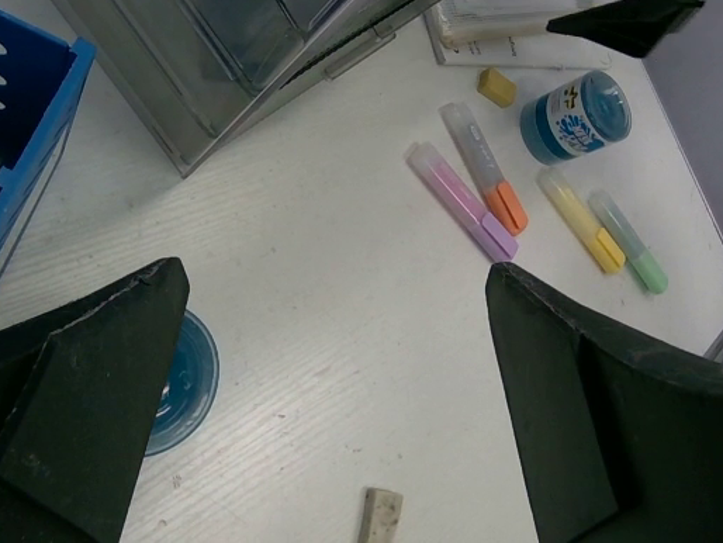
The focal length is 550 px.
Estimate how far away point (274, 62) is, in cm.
21.7
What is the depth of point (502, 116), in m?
0.49
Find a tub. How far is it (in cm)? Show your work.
Pixel: (182, 381)
Opposite edges: (173, 447), (207, 328)
Size in the image = √((207 − 173)² + (447 − 328)²) = 124 px
Real size ≈ 5.1 cm
Distance = focal length × real size / size in the image = 550 × 5.1 / 124 = 22.6 cm
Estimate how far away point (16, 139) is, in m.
0.27
